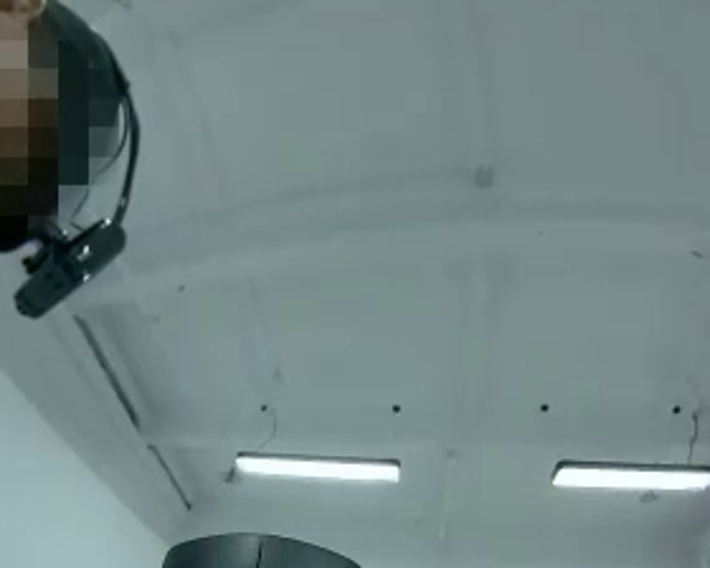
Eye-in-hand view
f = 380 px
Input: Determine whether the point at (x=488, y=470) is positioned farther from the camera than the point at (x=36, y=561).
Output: yes
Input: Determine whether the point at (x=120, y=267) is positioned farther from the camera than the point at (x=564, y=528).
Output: no
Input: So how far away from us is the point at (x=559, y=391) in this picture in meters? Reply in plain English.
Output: The depth is 2.69 m.
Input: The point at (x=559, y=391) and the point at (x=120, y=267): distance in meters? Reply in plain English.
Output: Looks like 3.30 m.
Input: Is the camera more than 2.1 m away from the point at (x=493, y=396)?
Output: yes
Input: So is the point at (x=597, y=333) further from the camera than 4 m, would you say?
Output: no
